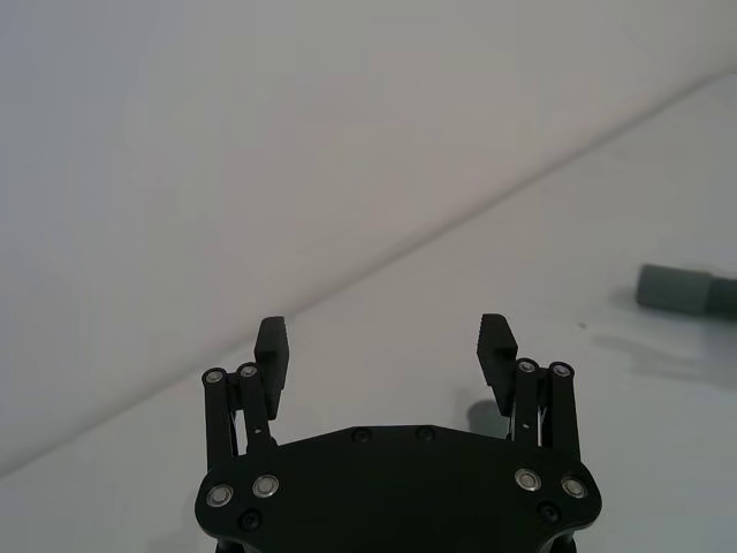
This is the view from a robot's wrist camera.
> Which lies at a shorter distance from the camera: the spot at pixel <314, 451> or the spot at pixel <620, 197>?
the spot at pixel <314, 451>
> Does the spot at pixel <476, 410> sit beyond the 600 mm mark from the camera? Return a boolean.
false
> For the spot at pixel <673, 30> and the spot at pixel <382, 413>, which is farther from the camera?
the spot at pixel <673, 30>
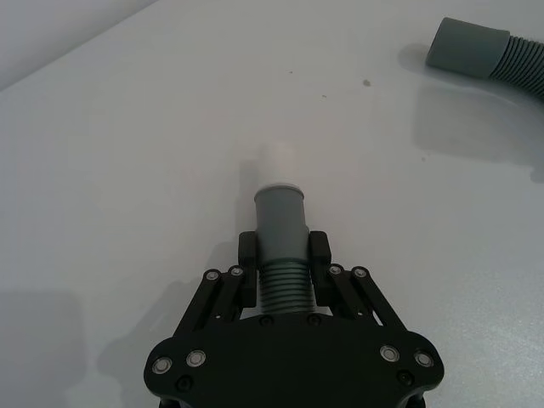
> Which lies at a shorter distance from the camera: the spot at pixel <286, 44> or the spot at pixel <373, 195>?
the spot at pixel <373, 195>
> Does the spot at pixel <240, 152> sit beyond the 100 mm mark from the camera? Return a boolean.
true
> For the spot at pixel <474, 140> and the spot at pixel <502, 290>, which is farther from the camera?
the spot at pixel <474, 140>
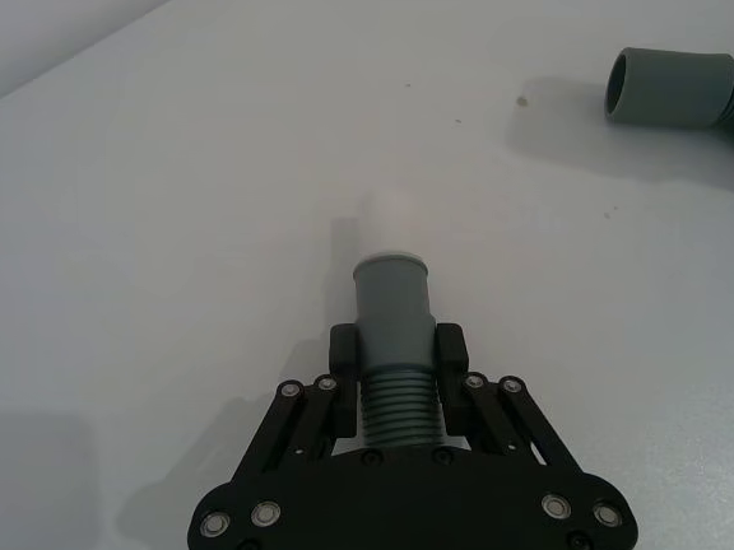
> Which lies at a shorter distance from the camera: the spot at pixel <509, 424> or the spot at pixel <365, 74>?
the spot at pixel <509, 424>
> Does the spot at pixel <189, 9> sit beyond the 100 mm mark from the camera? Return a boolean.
true
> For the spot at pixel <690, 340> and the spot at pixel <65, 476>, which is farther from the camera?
the spot at pixel <690, 340>
